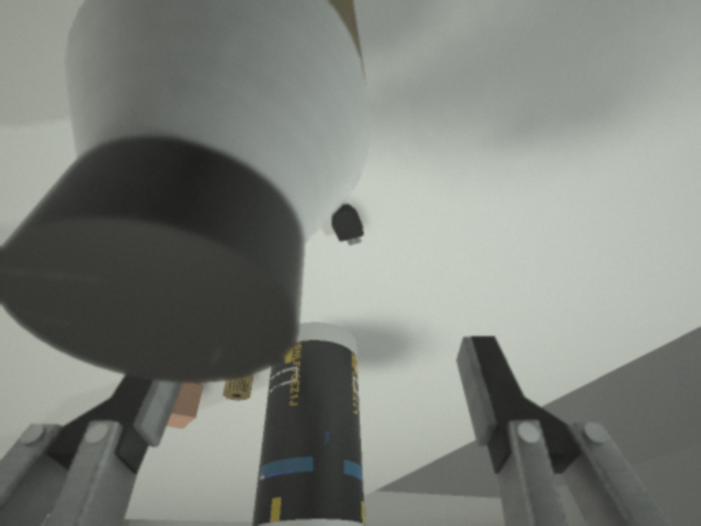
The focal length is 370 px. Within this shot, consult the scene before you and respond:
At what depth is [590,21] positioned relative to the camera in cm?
13.6

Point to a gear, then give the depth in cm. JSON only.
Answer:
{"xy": [238, 388], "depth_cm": 31.7}

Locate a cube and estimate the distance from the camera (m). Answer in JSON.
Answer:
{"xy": [186, 406], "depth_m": 0.324}

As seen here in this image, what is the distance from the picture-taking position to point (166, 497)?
0.68 metres

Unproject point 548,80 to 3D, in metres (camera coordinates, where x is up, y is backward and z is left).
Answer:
(0.075, -0.151, -0.081)

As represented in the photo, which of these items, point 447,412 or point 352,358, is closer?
point 352,358

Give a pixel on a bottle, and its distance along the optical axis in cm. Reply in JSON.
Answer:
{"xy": [186, 214], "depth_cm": 3.2}

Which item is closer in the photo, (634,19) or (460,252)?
(634,19)

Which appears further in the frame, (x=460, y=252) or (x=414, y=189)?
(x=460, y=252)

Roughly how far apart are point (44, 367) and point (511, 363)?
1.321 feet

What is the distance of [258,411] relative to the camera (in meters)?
0.40

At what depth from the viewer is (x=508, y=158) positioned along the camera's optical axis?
177 millimetres

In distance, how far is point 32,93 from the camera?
14.8 cm

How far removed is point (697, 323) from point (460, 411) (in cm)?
22.8

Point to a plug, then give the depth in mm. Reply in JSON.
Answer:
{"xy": [348, 225], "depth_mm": 195}

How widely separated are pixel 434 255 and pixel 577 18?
0.13 m

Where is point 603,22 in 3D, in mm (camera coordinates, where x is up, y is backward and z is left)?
(89, -137, -93)

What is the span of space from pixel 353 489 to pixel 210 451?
35.4 cm

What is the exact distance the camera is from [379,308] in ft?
0.87

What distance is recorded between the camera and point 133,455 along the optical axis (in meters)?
0.09

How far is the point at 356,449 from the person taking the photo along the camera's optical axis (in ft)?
0.76
